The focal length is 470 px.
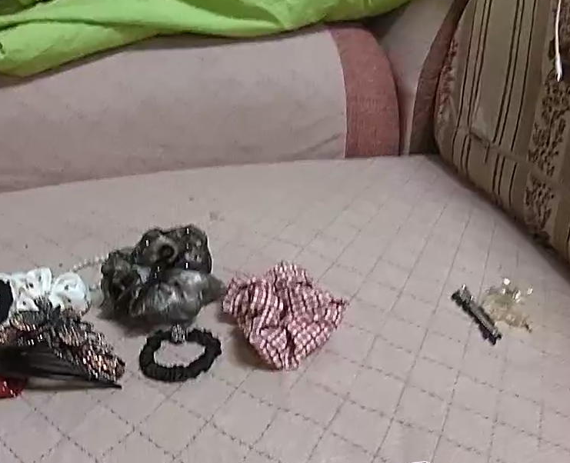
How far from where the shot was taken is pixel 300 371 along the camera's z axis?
315mm

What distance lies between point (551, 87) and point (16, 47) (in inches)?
26.00

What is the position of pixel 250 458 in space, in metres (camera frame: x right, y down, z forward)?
(-0.017, 0.130, 0.250)

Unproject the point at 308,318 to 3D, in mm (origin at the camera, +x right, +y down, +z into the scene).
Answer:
(16, 59, 323)

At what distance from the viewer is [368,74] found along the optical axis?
70.2 centimetres

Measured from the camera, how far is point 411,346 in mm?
343

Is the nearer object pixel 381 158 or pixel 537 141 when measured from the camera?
pixel 537 141

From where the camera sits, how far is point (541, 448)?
0.832 feet

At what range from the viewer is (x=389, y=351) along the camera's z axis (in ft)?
1.103

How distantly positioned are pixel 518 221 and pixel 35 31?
0.677m

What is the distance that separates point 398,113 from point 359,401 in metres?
0.553

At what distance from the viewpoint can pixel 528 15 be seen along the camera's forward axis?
0.485m

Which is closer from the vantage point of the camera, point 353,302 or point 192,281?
point 192,281

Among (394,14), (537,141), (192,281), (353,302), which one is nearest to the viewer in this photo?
(192,281)

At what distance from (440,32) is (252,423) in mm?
645

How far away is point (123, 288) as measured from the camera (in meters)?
0.336

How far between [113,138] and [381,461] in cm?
54.5

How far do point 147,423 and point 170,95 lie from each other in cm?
48.2

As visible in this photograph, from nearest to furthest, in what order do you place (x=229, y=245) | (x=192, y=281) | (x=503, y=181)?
(x=192, y=281) < (x=229, y=245) < (x=503, y=181)

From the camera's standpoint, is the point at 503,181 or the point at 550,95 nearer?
the point at 550,95

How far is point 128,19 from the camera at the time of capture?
58.2cm

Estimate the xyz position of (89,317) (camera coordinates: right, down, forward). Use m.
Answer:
(-0.158, 0.067, 0.355)

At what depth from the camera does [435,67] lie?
68.9 cm
